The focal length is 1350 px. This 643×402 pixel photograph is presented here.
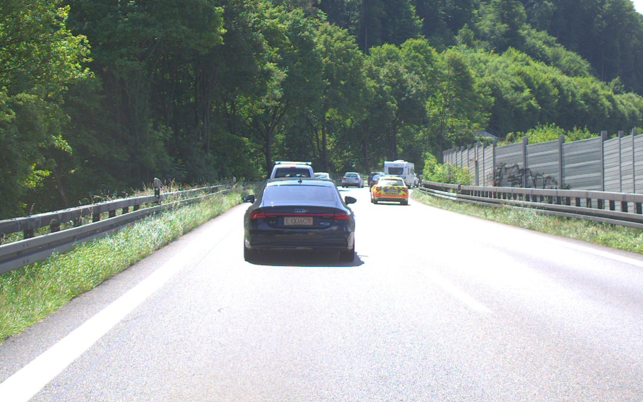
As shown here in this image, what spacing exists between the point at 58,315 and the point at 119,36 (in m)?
54.6

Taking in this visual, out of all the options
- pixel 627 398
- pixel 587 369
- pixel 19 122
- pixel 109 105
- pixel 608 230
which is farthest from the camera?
pixel 109 105

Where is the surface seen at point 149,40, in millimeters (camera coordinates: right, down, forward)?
(-8670, -8023, 67493)

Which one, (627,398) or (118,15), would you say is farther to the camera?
(118,15)

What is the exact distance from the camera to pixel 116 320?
546 inches

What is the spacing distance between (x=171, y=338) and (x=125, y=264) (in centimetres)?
707

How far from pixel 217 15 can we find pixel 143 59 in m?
4.82

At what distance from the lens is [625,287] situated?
1899 cm

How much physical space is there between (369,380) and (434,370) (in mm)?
739

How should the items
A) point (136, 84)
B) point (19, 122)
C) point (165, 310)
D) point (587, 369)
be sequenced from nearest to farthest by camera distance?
1. point (587, 369)
2. point (165, 310)
3. point (19, 122)
4. point (136, 84)

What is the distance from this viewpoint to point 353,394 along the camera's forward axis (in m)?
9.37

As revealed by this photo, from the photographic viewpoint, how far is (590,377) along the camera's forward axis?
10.4m

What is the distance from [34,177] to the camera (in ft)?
94.4

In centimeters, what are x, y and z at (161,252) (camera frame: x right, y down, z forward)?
(-289, 93, 2431)

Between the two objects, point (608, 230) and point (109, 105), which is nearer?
point (608, 230)

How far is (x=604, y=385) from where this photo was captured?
9.98 metres

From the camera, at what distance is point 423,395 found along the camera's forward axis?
948 centimetres

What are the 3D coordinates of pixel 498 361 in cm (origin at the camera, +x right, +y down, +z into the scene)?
(147, 132, 1117)

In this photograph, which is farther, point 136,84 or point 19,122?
point 136,84

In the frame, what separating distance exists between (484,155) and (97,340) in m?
63.6

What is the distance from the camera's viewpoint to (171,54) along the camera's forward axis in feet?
242

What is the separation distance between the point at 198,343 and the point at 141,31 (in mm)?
56183

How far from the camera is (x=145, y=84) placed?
71.4 meters
